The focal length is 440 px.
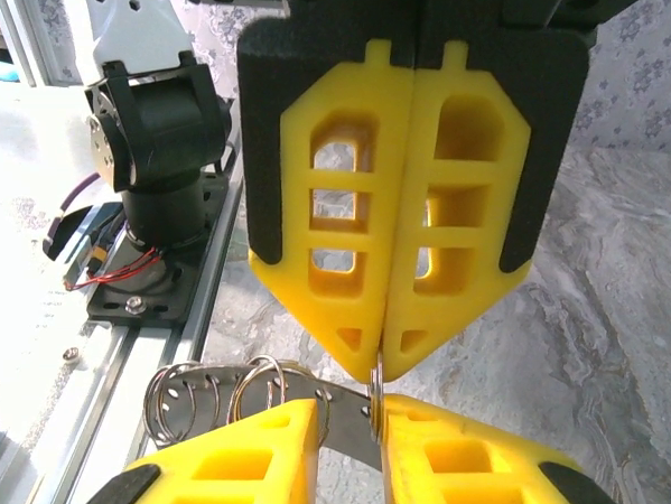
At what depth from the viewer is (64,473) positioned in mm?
239

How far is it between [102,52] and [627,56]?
2.146 feet

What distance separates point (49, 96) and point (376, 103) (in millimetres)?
659

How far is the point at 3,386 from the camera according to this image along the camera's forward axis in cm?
27.3

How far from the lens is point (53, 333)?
12.01 inches

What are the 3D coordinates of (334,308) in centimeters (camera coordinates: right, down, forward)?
(0.0, 1.0, 8.1)

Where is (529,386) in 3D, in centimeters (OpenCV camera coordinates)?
(13.8, 9.6, 30.7)

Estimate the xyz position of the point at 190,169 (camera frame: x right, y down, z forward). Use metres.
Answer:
(-0.104, -0.059, 0.317)

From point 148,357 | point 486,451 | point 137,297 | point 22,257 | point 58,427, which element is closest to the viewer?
point 486,451

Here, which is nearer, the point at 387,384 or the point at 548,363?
the point at 387,384

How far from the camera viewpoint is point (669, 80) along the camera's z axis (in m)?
0.613

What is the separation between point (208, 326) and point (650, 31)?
67.0 cm

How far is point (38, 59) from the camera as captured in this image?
57.5 cm

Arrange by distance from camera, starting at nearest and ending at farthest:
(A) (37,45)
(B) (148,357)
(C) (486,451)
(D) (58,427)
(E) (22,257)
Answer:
(C) (486,451)
(D) (58,427)
(B) (148,357)
(E) (22,257)
(A) (37,45)

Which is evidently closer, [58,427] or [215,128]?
[58,427]

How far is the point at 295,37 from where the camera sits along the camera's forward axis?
6.2cm

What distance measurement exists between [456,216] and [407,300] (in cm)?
1.8

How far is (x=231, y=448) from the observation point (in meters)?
0.072

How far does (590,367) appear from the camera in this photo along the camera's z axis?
0.325 m

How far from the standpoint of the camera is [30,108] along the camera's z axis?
54.5 centimetres

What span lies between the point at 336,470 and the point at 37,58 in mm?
629

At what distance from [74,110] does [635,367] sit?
2.159 ft

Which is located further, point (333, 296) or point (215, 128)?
point (215, 128)
